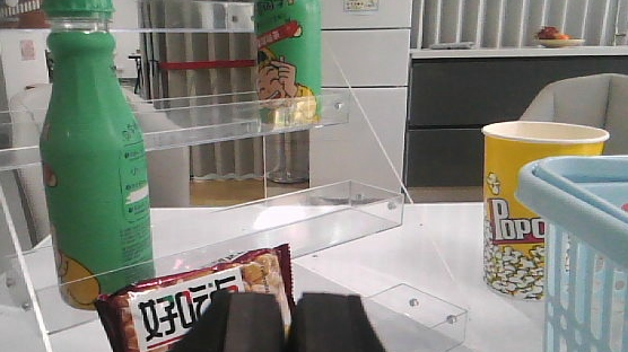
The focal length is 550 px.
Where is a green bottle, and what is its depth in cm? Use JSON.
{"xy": [90, 141], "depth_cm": 34.3}
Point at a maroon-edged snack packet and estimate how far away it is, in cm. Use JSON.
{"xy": [148, 315], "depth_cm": 34.2}
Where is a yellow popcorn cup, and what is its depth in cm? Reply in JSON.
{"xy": [517, 143], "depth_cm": 55.0}
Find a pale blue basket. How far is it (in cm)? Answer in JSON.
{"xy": [590, 200], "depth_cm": 30.4}
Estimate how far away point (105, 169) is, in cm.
35.0
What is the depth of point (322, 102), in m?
0.537
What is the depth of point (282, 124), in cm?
51.2
